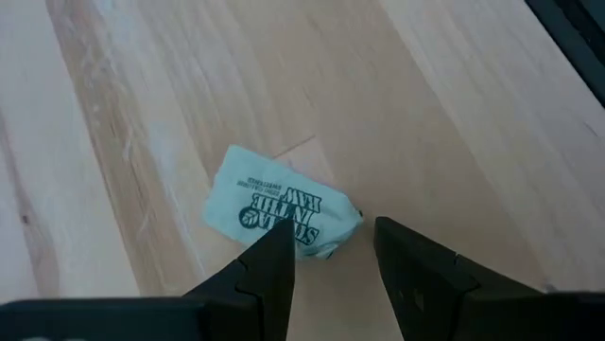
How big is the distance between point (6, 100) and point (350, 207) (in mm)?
180

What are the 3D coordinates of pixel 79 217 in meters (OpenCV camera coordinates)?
(-0.102, 0.020, 0.138)

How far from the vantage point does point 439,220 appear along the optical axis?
0.362 ft

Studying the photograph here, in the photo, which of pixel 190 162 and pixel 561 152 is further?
pixel 190 162

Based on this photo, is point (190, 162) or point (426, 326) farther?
point (190, 162)

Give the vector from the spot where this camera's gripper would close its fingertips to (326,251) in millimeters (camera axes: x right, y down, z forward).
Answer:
(-2, 10, 4)

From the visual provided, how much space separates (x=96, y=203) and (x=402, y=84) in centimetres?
14.1

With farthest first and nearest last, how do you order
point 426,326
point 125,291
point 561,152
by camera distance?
point 125,291 > point 561,152 > point 426,326

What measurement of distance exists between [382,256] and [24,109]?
182 millimetres

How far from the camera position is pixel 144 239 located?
0.428 feet

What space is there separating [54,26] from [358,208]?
176 millimetres

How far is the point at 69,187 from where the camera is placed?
141mm

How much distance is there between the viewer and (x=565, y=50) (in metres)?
0.11

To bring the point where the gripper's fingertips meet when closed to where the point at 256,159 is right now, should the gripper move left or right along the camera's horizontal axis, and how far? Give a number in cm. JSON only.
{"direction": "left", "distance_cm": 3.0}

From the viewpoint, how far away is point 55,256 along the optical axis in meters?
0.14

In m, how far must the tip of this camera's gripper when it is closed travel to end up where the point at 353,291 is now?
0.03

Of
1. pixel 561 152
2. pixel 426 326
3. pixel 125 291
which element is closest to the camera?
pixel 426 326

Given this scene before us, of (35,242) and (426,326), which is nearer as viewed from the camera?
(426,326)

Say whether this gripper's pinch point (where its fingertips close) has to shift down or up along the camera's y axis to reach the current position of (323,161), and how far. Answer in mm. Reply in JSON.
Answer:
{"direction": "up", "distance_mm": 24}

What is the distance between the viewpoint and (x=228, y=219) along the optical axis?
124mm

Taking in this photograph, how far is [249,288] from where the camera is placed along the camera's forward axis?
60 mm

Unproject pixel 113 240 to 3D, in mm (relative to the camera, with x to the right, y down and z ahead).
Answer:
(-84, 29, 133)

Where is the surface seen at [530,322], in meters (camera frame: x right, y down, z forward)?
(0.031, 0.021, 0.042)

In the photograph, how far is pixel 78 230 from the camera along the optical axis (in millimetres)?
137

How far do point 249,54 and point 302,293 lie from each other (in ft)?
0.33

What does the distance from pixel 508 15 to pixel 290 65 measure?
85mm

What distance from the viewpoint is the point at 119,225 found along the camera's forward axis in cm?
13.3
